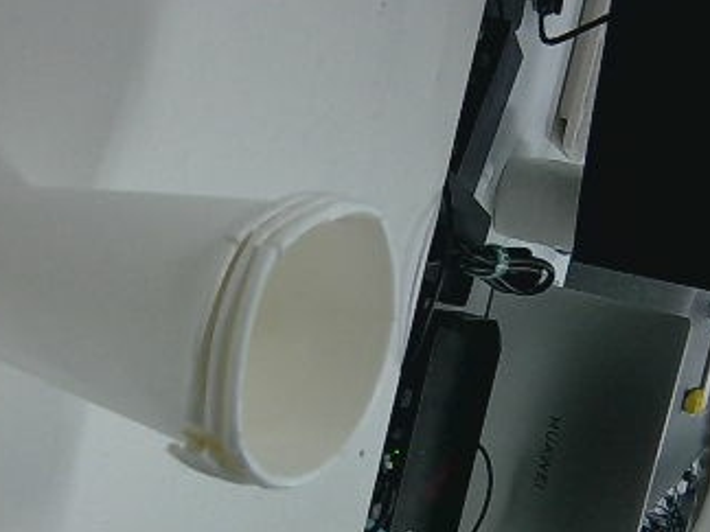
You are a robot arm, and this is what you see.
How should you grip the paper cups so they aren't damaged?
Gently, without crushing the thin sides.
Between the white cup at [172, 329] and the spot at pixel [128, 519], how far is it?
Approximately 20.1 cm.
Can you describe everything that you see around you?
A stack of white paper cups is in front of me against a plain white surface, with the open rim of the end cup showing. Beyond it are black electronic devices, a bundled black cable and a silver laptop marked HUAWEI. The view appears turned on its side.
Tell me if the white cup at [172, 329] is beyond 50 cm from the camera. (yes/no)
no
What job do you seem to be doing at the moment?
Possibly handling or stacking paper cups.
